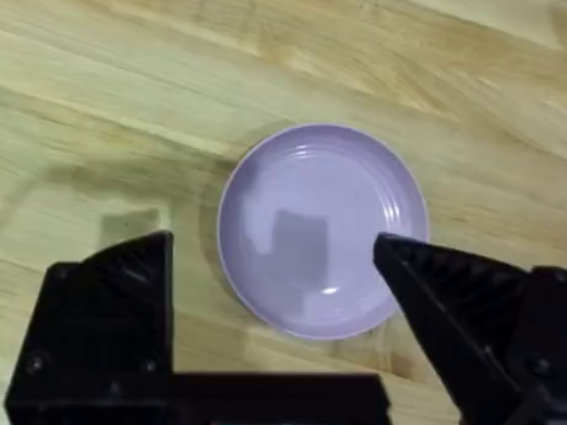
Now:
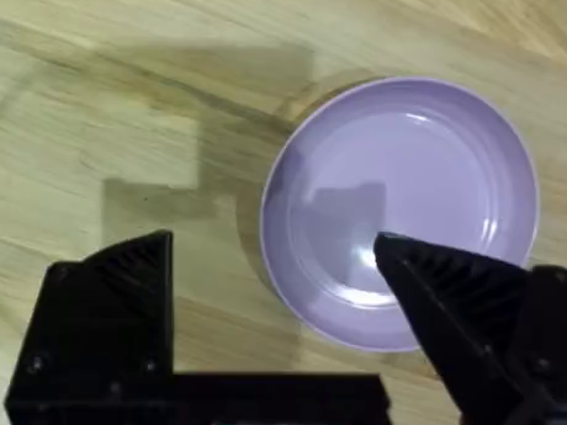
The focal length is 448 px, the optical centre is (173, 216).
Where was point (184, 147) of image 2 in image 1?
[156, 182]
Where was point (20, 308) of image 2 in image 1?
[21, 321]
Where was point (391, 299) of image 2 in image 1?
[328, 297]
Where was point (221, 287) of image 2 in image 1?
[191, 294]
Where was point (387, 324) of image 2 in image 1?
[330, 318]
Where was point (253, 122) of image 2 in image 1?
[208, 161]
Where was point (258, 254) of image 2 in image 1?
[219, 265]
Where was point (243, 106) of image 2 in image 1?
[200, 150]
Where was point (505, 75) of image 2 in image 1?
[391, 122]
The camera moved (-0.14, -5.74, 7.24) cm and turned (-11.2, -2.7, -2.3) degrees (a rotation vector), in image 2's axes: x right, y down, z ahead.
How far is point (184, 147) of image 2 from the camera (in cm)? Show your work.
Match in image 1: (156, 182)
Lens distortion: small
Corrected for the turn = (156, 182) rotated by (11.2, 2.7, 2.3) degrees = (180, 91)
Shift in y = 91 − 147 = -56 px
Pixels from centre = 91 − 216 = -125 px
Depth = (focal length × move down − pixels from centre × move ahead) / shift = (448 × (-5.74) − (-125) × 7.24) / (-56) = (-2571.52 − (-905)) / (-56) = -1666.52 / (-56) = 29.8 cm
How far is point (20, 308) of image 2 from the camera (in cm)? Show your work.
Match in image 1: (21, 321)
Lens distortion: small
Corrected for the turn = (21, 321) rotated by (11.2, 2.7, 2.3) degrees = (45, 225)
Shift in y = 225 − 308 = -83 px
Pixels from centre = 225 − 216 = 9 px
Depth = (focal length × move down − pixels from centre × move ahead) / shift = (448 × (-5.74) − 9 × 7.24) / (-83) = (-2571.52 − 65.16) / (-83) = -2636.68 / (-83) = 31.8 cm
